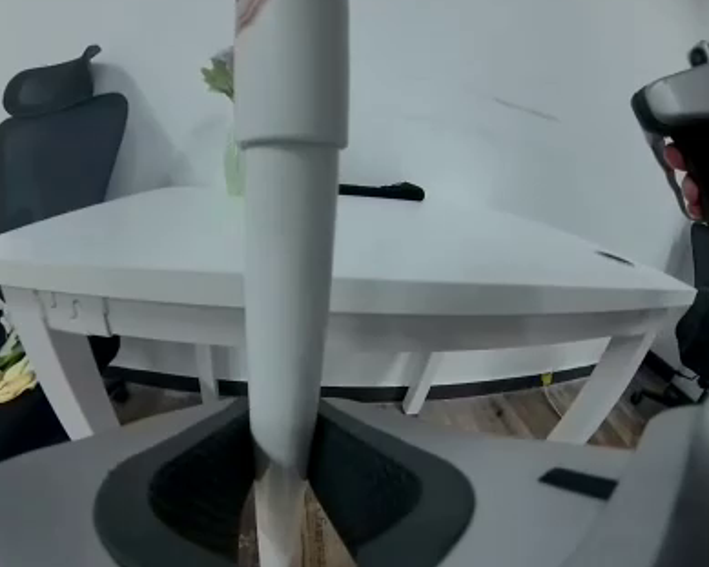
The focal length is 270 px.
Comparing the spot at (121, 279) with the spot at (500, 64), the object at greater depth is the spot at (500, 64).
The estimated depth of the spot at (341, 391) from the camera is 102.8 centimeters.
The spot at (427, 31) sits 58.8 centimeters from the camera.
